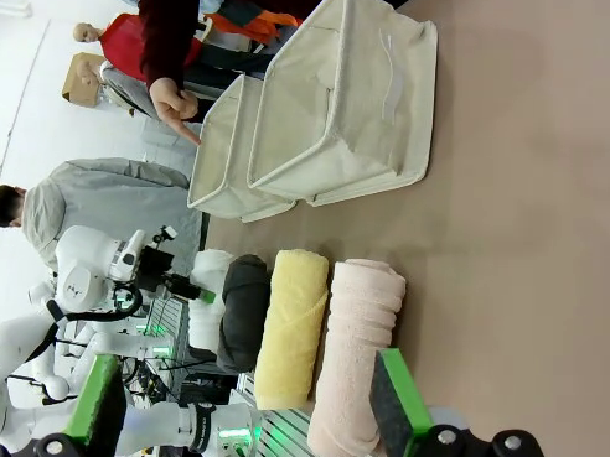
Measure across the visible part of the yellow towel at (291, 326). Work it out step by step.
Actual size ≈ 21.8 cm
Edge pixels: (277, 409), (305, 252)
Apparent size = √((305 − 277)² + (409 − 252)²) = 159 px
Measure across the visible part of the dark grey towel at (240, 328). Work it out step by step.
Actual size ≈ 21.2 cm
Edge pixels: (235, 371), (251, 255)
Apparent size = √((251 − 235)² + (371 − 255)²) = 117 px
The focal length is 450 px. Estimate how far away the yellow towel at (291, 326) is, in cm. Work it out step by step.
Depth = focal length × actual size / apparent size = 450 × 21.8 / 159 = 61.7 cm
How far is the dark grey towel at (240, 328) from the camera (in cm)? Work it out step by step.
Depth = focal length × actual size / apparent size = 450 × 21.2 / 117 = 81.5 cm
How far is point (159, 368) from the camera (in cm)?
214.7
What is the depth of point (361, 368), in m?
0.433
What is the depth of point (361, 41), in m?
0.445
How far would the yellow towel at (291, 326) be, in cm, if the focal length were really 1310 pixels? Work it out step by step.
Depth = focal length × actual size / apparent size = 1310 × 21.8 / 159 = 179.6 cm
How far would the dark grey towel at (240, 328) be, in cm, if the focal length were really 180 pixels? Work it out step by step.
Depth = focal length × actual size / apparent size = 180 × 21.2 / 117 = 32.6 cm
